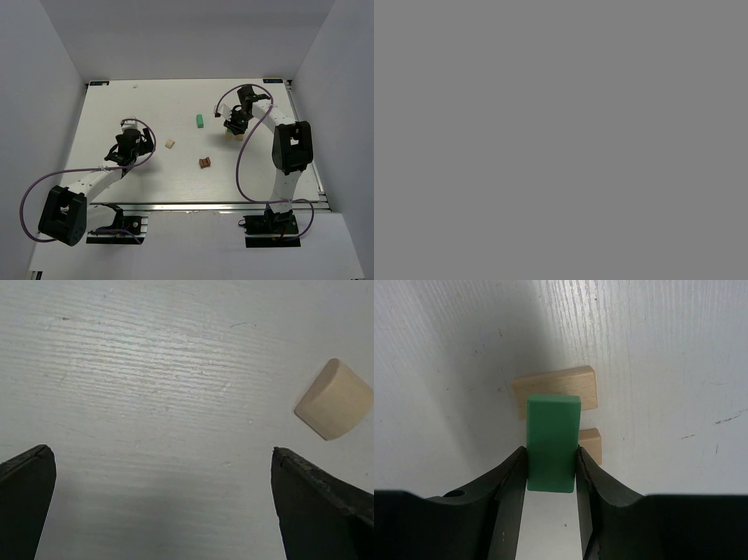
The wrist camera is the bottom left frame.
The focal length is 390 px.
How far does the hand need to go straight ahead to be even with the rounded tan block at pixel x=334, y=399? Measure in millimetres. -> 67
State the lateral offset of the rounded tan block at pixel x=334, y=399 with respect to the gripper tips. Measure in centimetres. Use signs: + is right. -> +9.6
